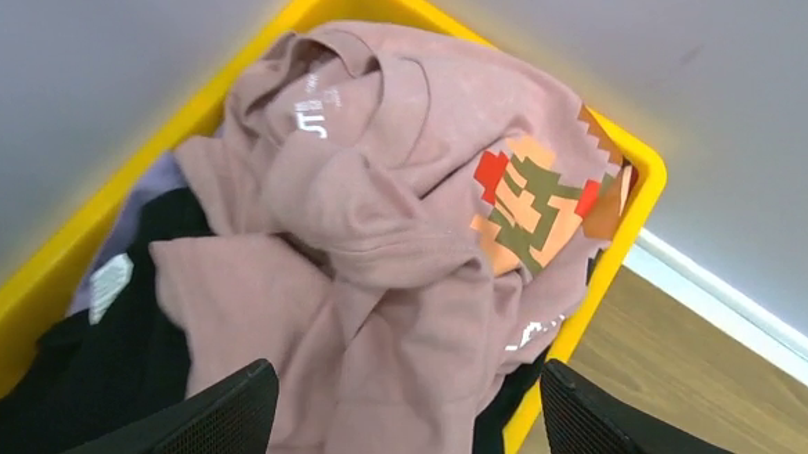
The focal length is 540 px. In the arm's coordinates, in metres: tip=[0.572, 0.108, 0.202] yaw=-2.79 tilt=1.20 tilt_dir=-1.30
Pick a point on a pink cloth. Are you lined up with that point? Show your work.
Pink cloth: at (389, 312)
Where the gripper would land if it went straight down: (381, 404)
Offset right in the picture ≈ 0.001 m
Offset up in the picture ≈ 0.033 m
Picture right, in the arm's axes = (cos(yaw), sin(yaw)) = (cos(-2.79), sin(-2.79)) = (-0.939, -0.344)
Picture up, in the arm's axes = (-sin(yaw), cos(yaw)) = (0.344, -0.939)
Move = offset right × picture right + offset up × picture up = 0.001 × (-0.939, -0.344) + 0.033 × (0.344, -0.939) = (0.010, -0.031) m
Target = tip + move = (0.572, 0.108) + (0.010, -0.031) = (0.582, 0.077) m
Distance to move = √(0.010² + (-0.031)²) = 0.033 m
Lined up (within 0.02 m)? 0.033 ≥ 0.02, so no
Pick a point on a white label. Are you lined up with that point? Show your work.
White label: at (109, 278)
Where the gripper would land if it went straight down: (381, 404)
Offset right in the picture ≈ -0.118 m
Offset up in the picture ≈ 0.057 m
Picture right, in the arm's axes = (cos(yaw), sin(yaw)) = (cos(-2.79), sin(-2.79)) = (-0.939, -0.344)
Picture up, in the arm's axes = (-sin(yaw), cos(yaw)) = (0.344, -0.939)
Move = offset right × picture right + offset up × picture up = -0.118 × (-0.939, -0.344) + 0.057 × (0.344, -0.939) = (0.130, -0.013) m
Target = tip + move = (0.572, 0.108) + (0.130, -0.013) = (0.702, 0.095) m
Distance to move = √(0.130² + (-0.013)²) = 0.131 m
Lined up (within 0.02 m)? 0.131 ≥ 0.02, so no
